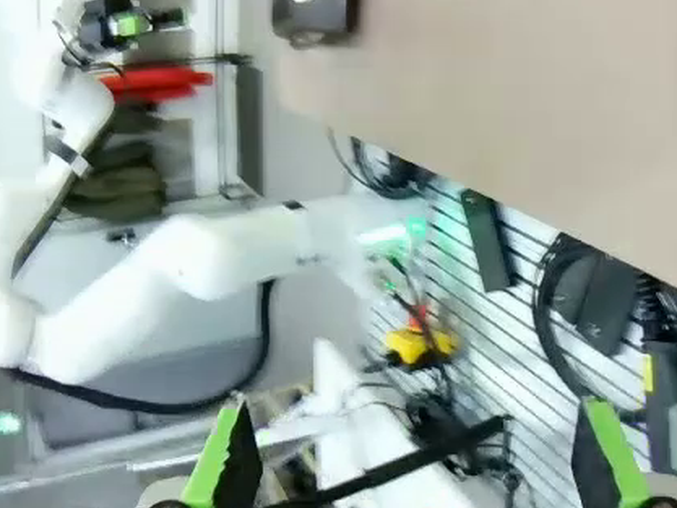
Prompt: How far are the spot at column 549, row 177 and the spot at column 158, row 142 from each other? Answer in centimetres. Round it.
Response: 410 cm

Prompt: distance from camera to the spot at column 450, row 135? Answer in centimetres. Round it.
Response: 59 cm

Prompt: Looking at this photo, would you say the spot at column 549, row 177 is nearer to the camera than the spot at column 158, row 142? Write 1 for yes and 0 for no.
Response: 1

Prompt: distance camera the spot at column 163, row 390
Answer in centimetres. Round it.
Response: 463 cm

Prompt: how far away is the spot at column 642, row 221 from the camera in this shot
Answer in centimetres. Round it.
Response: 39 cm

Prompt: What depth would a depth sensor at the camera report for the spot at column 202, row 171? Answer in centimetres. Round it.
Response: 442 cm

